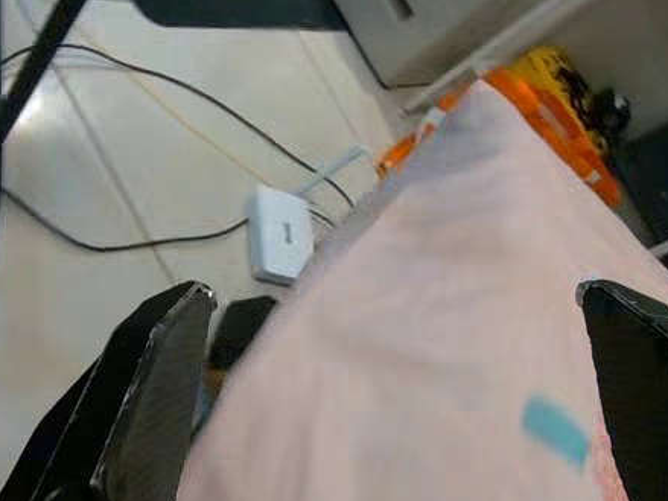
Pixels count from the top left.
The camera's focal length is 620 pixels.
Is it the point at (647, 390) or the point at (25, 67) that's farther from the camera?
The point at (25, 67)
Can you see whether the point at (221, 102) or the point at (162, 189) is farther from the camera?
The point at (221, 102)
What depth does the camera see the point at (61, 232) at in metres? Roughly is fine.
0.79 metres
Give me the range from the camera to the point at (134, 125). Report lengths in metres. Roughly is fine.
0.93 metres
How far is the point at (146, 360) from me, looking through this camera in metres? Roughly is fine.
0.08 metres
